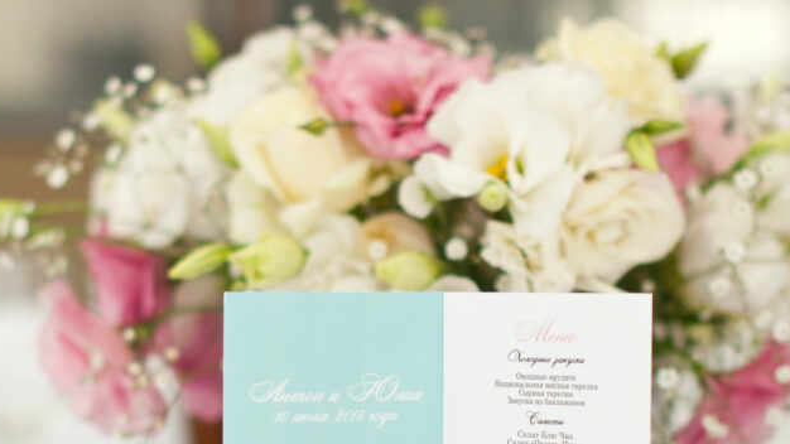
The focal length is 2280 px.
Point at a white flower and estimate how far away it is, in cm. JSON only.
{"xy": [519, 141], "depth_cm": 105.9}
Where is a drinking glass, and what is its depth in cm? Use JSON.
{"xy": [5, 365], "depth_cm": 162.3}
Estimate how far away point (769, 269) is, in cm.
111.5
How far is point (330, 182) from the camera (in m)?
1.101
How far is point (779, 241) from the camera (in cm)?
113.5
